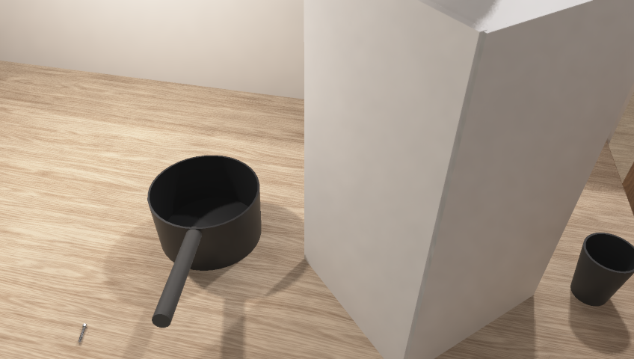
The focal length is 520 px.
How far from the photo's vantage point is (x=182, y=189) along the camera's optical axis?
87.5 centimetres

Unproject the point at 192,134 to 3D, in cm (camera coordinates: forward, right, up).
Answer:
(106.3, -25.6, 9.2)

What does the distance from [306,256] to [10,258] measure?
0.463m

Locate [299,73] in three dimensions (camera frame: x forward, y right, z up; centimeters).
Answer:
(113.3, -3.9, 23.2)

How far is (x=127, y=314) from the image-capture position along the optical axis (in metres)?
0.733

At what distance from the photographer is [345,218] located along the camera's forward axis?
0.640 metres

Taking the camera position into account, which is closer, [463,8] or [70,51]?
[463,8]

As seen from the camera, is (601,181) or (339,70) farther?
(601,181)

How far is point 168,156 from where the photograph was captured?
100.7 cm

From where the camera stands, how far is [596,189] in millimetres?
952

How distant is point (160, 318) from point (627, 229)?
0.764 meters

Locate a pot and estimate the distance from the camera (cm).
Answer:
(202,205), 89.9 cm

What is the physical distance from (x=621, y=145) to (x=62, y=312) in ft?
8.481

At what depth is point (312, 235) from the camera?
2.469ft

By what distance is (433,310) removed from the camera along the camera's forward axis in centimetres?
59.1

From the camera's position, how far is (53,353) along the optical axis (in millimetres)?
686

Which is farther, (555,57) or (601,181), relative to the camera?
(601,181)

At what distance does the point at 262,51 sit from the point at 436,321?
2.364 ft
